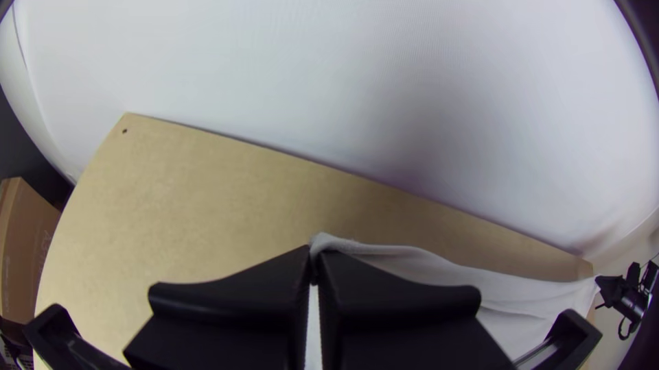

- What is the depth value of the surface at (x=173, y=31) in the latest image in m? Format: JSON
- {"estimate_m": 0.127}
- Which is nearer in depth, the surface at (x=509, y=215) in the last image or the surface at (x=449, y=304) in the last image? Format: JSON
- {"estimate": "surface at (x=449, y=304) in the last image"}
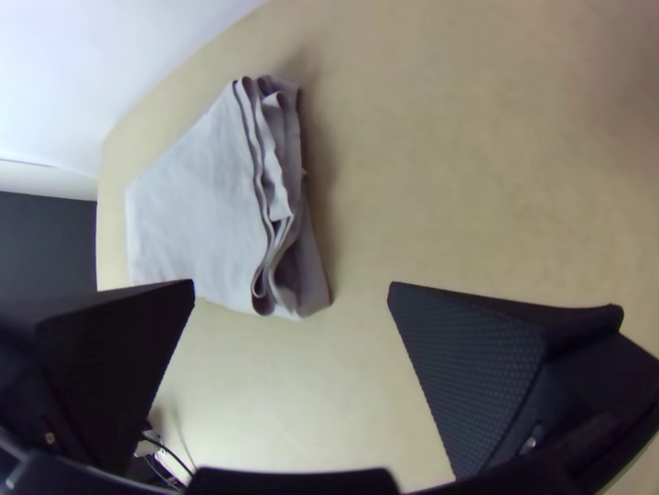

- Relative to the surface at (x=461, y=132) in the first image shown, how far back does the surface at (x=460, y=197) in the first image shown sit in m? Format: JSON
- {"estimate_m": 0.074}
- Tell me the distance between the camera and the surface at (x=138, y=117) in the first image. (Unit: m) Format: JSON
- {"estimate_m": 0.209}
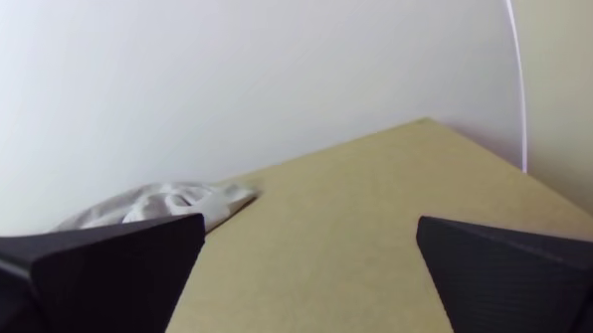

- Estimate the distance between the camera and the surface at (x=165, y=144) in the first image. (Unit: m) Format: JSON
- {"estimate_m": 0.201}
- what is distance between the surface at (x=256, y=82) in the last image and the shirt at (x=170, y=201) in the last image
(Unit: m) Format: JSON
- {"estimate_m": 0.236}
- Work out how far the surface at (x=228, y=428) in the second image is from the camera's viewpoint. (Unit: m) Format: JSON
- {"estimate_m": 0.336}
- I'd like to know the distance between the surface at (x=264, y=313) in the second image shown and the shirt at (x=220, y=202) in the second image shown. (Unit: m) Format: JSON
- {"estimate_m": 0.109}
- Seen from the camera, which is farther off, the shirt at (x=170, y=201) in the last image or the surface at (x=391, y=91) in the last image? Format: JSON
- {"estimate": "surface at (x=391, y=91) in the last image"}
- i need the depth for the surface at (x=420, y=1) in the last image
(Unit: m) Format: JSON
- {"estimate_m": 0.530}
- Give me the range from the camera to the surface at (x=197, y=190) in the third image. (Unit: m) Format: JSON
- {"estimate_m": 0.538}
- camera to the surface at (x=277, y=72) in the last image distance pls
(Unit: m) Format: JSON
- {"estimate_m": 0.547}
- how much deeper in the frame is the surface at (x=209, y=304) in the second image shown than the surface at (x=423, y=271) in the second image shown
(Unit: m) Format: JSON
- {"estimate_m": 0.132}
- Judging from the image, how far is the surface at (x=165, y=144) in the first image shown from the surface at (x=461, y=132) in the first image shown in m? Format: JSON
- {"estimate_m": 0.274}
